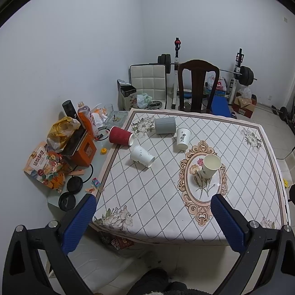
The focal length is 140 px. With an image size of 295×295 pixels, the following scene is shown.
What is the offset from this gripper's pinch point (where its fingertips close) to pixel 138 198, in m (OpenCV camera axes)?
(-0.039, 0.157, 0.385)

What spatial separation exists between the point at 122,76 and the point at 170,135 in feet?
3.10

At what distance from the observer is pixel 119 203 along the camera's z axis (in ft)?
1.66

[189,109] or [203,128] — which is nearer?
[203,128]

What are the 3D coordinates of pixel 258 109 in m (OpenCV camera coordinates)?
(2.214, -0.791, 2.064)

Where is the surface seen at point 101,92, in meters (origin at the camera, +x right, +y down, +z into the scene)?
(-0.362, -0.425, 0.982)

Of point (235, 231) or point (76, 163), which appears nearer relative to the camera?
point (235, 231)

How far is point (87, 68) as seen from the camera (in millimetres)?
745

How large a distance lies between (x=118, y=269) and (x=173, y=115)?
0.91 meters

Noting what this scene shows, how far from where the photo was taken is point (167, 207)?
47.9cm

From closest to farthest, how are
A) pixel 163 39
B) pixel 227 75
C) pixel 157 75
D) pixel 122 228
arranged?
pixel 122 228
pixel 157 75
pixel 163 39
pixel 227 75

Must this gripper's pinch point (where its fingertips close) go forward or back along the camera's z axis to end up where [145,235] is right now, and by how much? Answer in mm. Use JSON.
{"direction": "forward", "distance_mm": 291}

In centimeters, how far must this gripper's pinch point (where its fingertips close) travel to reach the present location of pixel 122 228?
41.1

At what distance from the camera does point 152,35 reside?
5.518 feet

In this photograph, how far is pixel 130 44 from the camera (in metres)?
1.28

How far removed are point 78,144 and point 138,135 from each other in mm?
321

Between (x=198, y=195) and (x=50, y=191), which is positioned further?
(x=50, y=191)

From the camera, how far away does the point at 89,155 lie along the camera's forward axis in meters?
0.65

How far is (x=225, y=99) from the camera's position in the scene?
6.003ft

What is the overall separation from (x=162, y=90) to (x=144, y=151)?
1.13m

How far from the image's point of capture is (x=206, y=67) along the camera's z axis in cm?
110.9

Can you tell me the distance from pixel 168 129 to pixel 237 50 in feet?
7.23

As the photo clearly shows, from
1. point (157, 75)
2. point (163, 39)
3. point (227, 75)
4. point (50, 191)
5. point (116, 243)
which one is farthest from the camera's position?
point (227, 75)

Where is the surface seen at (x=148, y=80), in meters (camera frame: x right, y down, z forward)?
(0.004, -0.763, 1.443)

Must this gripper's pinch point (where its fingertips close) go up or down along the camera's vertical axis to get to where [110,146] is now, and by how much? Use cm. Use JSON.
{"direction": "up", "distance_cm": 4.6}

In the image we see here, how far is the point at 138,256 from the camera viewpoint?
1.905 ft

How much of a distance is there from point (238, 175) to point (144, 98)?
1.19m
